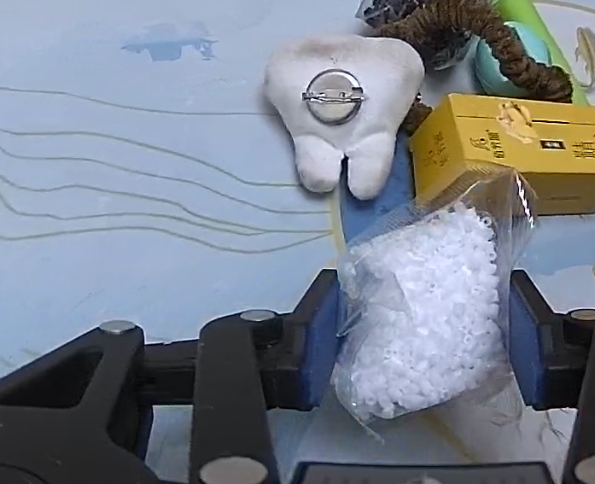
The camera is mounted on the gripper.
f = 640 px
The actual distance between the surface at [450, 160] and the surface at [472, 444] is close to 0.091 meters.
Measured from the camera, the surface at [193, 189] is 0.211 meters away.
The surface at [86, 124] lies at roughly 0.215 meters from the camera.
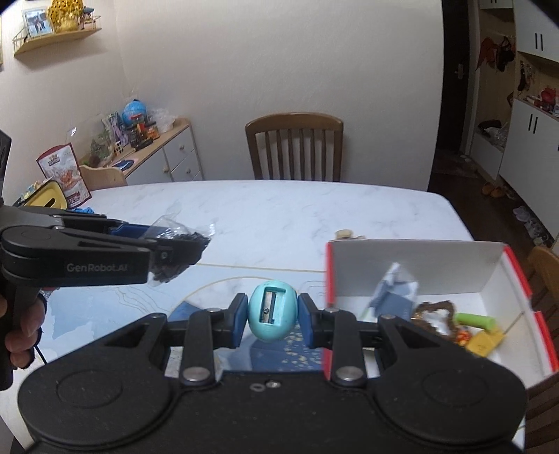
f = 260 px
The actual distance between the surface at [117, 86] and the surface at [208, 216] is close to 1.103 meters.
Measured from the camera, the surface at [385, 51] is 0.863 meters away.
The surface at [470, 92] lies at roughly 1.887 meters from the camera.
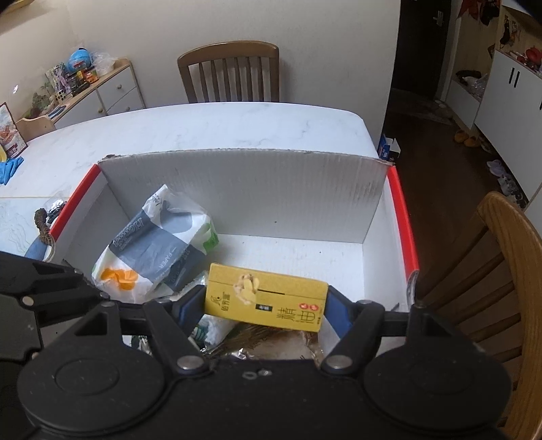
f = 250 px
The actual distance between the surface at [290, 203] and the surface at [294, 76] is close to 1.038 meters.
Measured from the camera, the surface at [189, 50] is 0.861 meters away.
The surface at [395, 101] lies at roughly 2.007 meters from the camera.
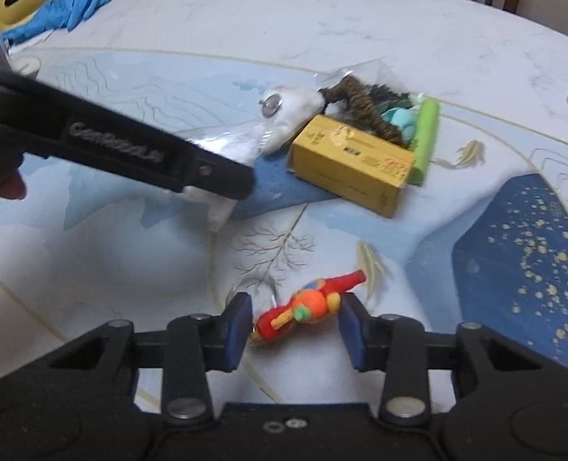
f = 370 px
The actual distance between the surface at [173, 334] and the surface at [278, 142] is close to 0.183 meters.
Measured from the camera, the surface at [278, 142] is 0.248 meters away.
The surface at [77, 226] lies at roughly 0.237 meters from the camera.
